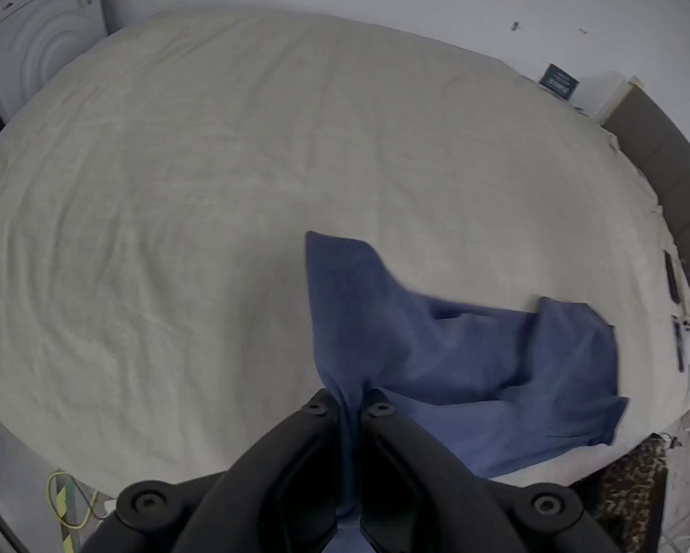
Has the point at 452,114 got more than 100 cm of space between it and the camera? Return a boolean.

false

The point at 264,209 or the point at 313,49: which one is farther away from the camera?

Probably the point at 313,49.

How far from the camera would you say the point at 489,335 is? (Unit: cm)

Depth: 24.8 cm.

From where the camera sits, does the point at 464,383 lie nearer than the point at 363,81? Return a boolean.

true

